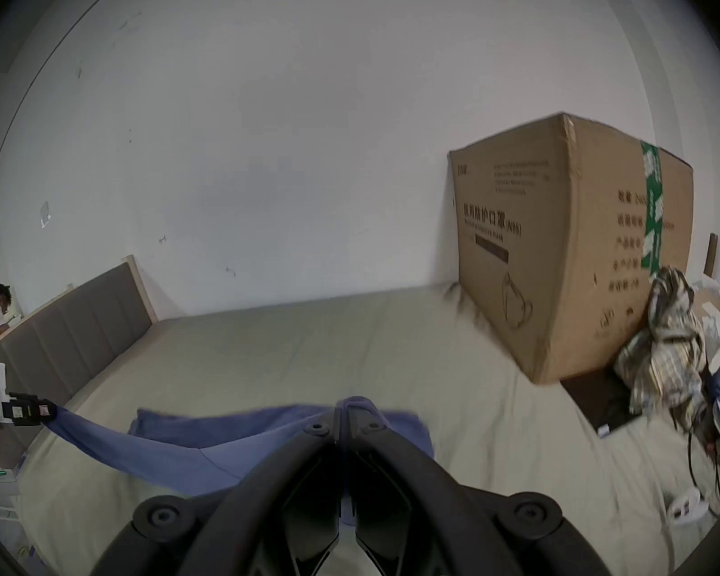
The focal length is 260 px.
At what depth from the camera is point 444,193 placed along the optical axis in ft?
2.788

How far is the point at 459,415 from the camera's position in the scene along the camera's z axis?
1.299 feet

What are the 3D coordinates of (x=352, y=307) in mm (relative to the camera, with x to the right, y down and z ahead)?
(-26, 67, 870)

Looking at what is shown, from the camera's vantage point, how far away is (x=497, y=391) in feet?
1.401

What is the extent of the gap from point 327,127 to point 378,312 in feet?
2.175

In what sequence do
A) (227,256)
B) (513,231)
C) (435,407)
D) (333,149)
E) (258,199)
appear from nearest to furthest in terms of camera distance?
(435,407), (513,231), (333,149), (258,199), (227,256)

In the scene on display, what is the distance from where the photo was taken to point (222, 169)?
830mm

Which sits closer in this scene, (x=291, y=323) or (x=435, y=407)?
(x=435, y=407)

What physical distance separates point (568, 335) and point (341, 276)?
777mm

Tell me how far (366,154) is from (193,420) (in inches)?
36.53

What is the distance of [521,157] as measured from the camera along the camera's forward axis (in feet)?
1.269

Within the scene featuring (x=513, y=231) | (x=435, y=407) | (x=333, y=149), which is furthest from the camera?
(x=333, y=149)

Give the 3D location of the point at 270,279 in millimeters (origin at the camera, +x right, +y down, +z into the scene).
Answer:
(-362, -37, 994)

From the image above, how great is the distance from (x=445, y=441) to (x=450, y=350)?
0.256m

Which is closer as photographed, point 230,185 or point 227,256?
point 230,185

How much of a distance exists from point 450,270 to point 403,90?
2.266ft

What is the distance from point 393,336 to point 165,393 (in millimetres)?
656

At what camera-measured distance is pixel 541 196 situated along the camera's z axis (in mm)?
356

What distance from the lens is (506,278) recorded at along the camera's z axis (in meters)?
0.549

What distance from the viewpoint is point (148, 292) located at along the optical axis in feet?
3.399

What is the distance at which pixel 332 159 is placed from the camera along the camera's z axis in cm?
82.0

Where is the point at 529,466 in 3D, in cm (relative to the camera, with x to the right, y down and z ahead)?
(26.1, 26.3, 26.6)

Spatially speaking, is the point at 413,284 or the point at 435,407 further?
the point at 413,284
